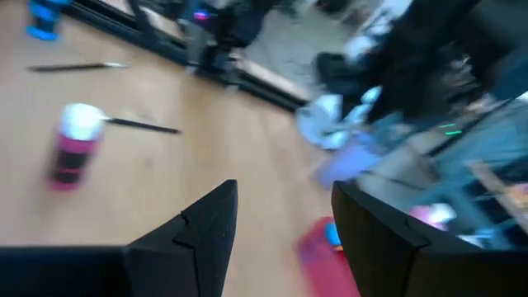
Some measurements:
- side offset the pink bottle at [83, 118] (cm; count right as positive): -16.7
